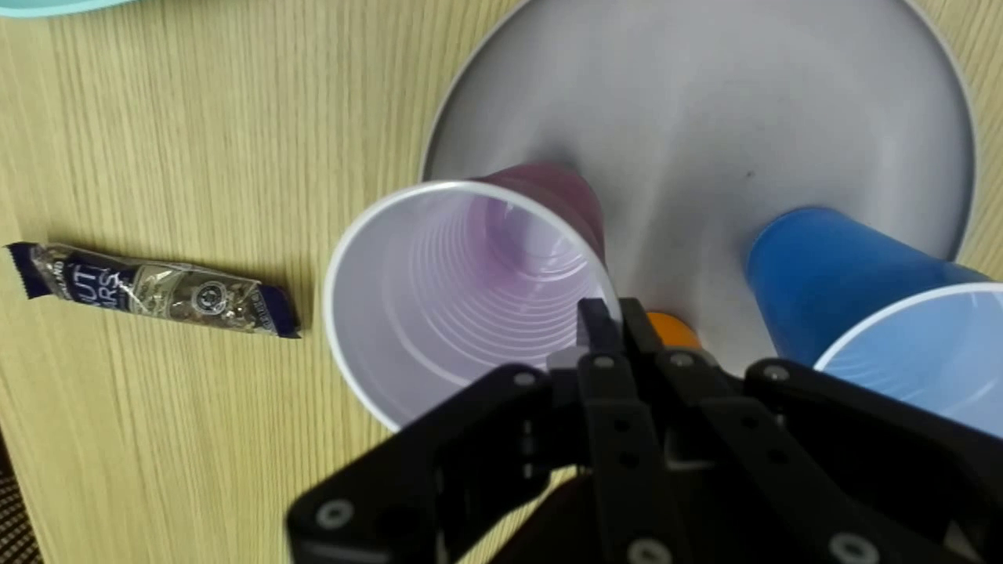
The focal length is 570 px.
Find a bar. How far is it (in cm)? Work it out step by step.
Position in the image: (161, 291)
Endpoints: (16, 265), (296, 311)
Size in pixels = sqrt((296 - 16)**2 + (311 - 265)**2) = 284 px
Physical size ~ 16.1 cm
Distance from the camera = focal length * physical size / size in pixels = 570 * 16.1 / 284 = 32.3 cm
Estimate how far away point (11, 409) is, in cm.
40.7
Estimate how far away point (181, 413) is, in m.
0.391
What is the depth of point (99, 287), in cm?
32.7
